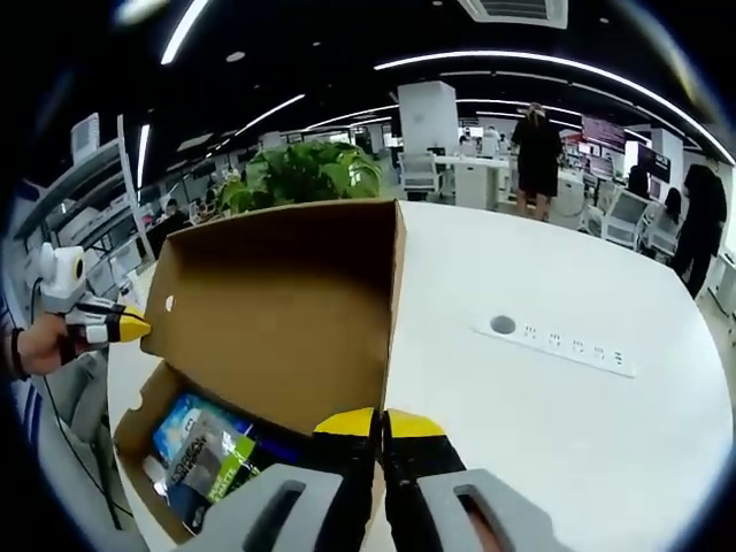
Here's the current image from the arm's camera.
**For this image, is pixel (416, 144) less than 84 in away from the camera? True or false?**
False

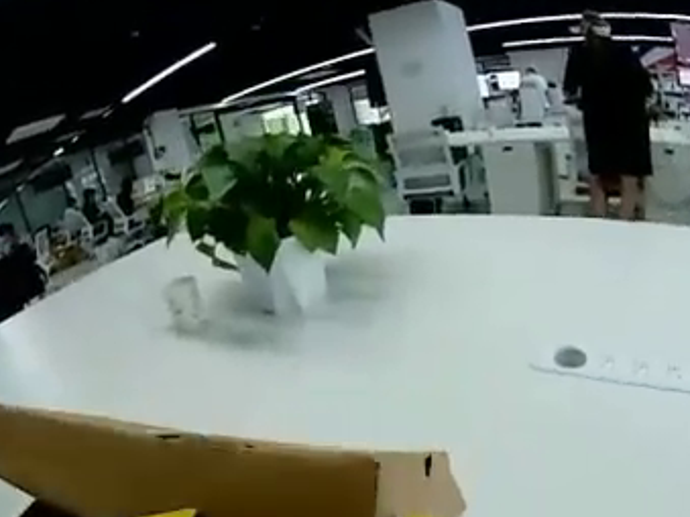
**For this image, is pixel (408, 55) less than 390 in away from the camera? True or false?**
True

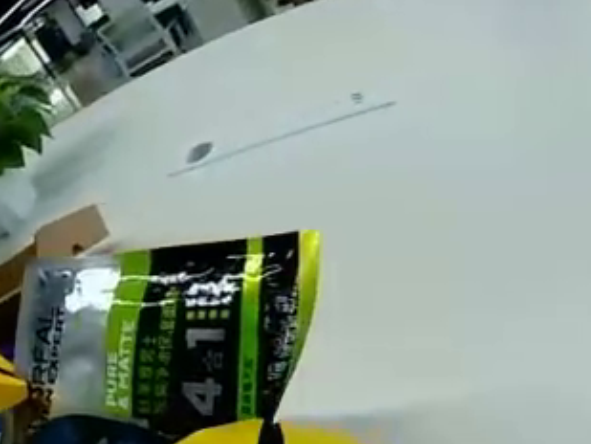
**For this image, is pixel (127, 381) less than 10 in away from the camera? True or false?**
True

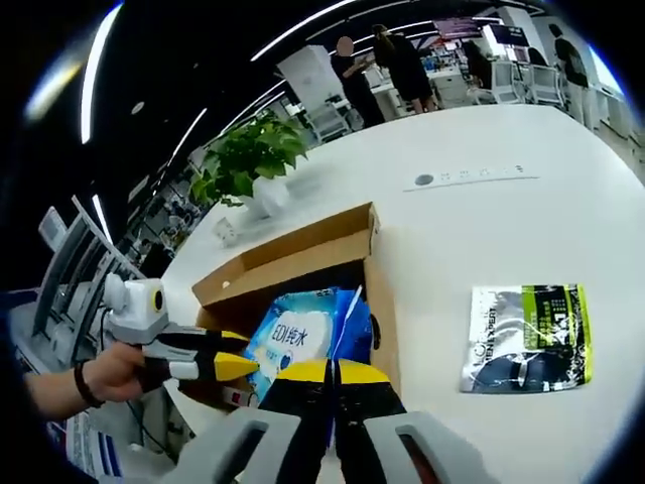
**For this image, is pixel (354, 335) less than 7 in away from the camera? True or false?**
True

